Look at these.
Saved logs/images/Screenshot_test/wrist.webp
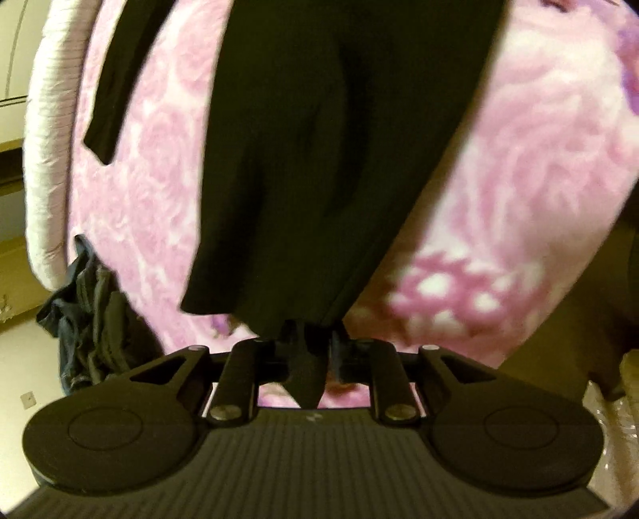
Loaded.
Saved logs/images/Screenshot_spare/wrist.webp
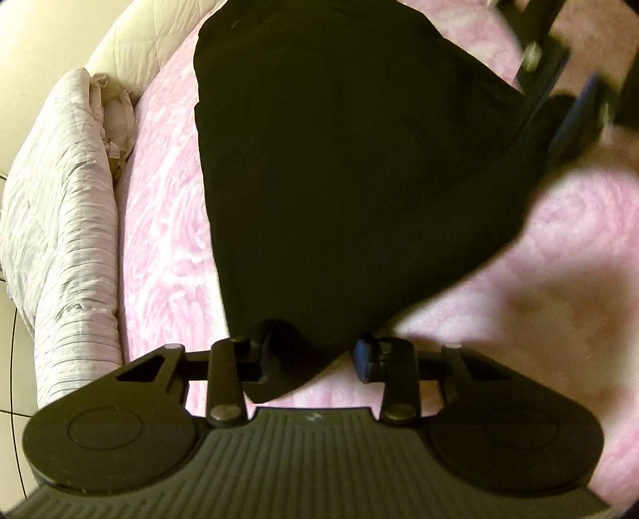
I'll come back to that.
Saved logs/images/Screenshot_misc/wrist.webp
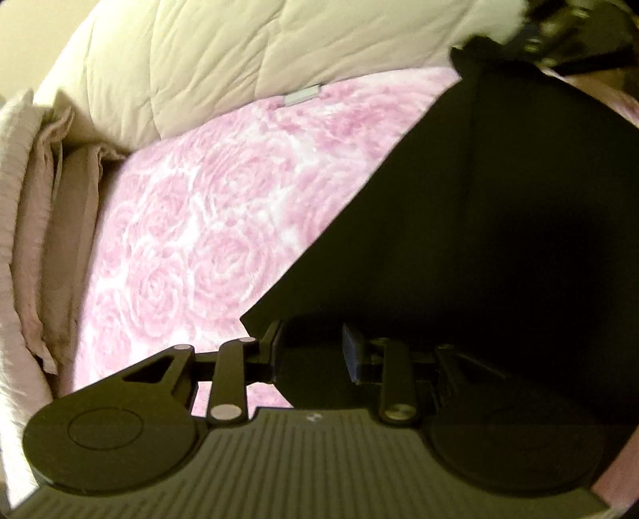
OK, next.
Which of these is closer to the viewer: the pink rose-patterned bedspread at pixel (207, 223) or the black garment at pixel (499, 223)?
the black garment
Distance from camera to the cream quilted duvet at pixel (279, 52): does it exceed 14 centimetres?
yes
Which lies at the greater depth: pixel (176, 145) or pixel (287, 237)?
pixel (176, 145)
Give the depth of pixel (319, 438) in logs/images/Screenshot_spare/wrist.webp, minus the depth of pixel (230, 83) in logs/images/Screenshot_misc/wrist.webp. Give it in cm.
-22.0 centimetres
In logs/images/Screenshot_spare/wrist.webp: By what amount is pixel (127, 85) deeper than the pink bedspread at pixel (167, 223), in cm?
around 41.7 centimetres
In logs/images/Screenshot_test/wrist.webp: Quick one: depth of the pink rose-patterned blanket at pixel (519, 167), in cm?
around 11.3 centimetres
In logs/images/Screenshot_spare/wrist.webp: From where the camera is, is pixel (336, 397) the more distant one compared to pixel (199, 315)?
no
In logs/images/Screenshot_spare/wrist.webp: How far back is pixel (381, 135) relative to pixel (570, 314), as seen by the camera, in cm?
around 6.4 centimetres
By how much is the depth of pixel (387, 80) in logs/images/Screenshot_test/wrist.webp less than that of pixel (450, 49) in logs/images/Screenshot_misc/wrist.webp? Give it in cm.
8.0 centimetres
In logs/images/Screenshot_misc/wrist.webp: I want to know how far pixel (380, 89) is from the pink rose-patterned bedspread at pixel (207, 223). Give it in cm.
around 22.1 centimetres
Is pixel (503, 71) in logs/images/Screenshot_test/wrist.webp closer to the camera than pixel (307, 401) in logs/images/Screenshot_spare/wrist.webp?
yes
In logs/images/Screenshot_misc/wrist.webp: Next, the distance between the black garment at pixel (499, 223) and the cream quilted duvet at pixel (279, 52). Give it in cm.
around 25.1 centimetres
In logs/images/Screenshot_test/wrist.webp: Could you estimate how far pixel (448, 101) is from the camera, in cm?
around 11.6 centimetres
